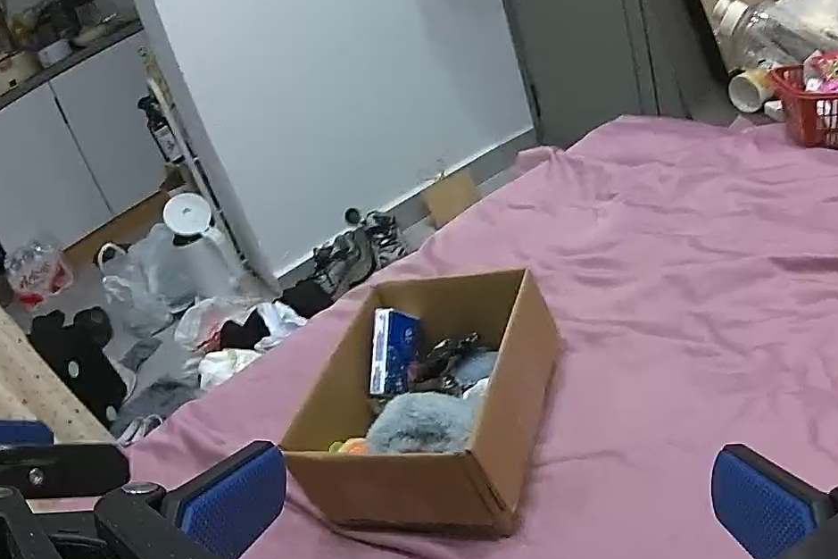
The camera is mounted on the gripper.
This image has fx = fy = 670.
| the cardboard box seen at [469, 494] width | 181 mm |
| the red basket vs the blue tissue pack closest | the blue tissue pack |
